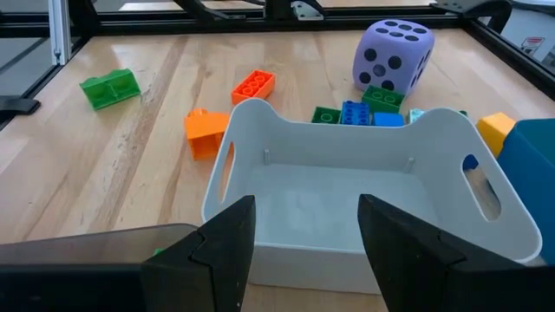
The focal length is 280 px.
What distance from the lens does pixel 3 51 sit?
1.656ft

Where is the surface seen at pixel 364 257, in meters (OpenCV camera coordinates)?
(0.045, 0.053, 0.147)

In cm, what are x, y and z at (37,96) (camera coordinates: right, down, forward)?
(-33.7, -8.5, 38.7)

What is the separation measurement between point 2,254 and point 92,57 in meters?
0.35

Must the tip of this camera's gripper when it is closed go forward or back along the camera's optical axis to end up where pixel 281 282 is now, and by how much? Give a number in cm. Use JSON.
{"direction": "forward", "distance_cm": 8.9}

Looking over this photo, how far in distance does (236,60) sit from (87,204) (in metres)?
0.31

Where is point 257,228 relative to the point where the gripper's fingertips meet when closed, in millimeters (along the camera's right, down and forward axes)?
(-29, 43, 136)

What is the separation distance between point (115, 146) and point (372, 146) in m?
0.28

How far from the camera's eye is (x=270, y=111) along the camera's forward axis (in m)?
0.25

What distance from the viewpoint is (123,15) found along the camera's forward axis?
0.54 meters

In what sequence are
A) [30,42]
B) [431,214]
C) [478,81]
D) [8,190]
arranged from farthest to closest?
[30,42]
[478,81]
[8,190]
[431,214]

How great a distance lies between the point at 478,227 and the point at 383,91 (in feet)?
0.68

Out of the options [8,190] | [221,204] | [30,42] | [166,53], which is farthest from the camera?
[30,42]

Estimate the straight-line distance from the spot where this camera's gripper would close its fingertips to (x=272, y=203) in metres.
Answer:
0.16

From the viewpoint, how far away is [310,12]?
53.7 centimetres

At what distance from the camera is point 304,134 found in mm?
264

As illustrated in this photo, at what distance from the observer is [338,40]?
1.682ft

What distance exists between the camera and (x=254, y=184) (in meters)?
0.28

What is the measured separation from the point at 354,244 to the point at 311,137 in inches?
4.03

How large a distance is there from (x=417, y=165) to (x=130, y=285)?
0.938 feet

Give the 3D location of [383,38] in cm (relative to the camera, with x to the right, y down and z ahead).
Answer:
(12.7, -14.4, 33.7)

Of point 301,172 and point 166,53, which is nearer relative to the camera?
point 301,172

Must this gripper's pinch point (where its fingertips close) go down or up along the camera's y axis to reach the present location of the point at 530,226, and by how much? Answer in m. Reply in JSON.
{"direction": "down", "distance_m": 0.021}

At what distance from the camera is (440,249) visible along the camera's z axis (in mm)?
63

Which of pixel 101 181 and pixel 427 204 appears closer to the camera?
pixel 427 204

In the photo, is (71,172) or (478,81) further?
(478,81)

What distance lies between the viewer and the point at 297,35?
20.88 inches
